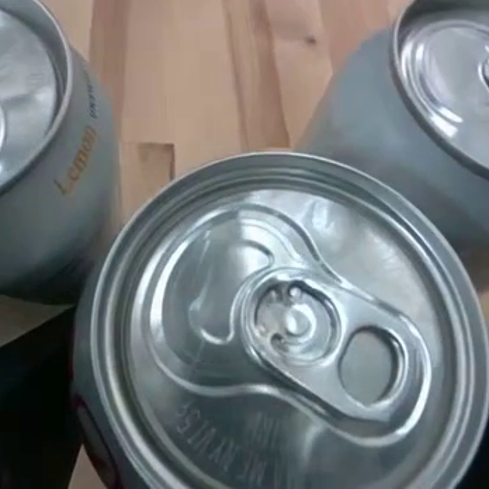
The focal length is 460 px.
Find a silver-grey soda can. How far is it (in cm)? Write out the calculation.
Pixel: (281, 364)
Opposite edges: (77, 321), (484, 321)
Span in pixels = 484 - 77 = 407 px
Actual span: about 6.5 cm
Depth = focal length * actual span / span in pixels = 460 * 6.5 / 407 = 7.3 cm
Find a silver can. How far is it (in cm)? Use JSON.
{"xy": [485, 103], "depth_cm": 8.5}
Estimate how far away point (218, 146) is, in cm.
21.8
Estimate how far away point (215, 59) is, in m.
0.240
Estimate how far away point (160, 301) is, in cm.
7.3
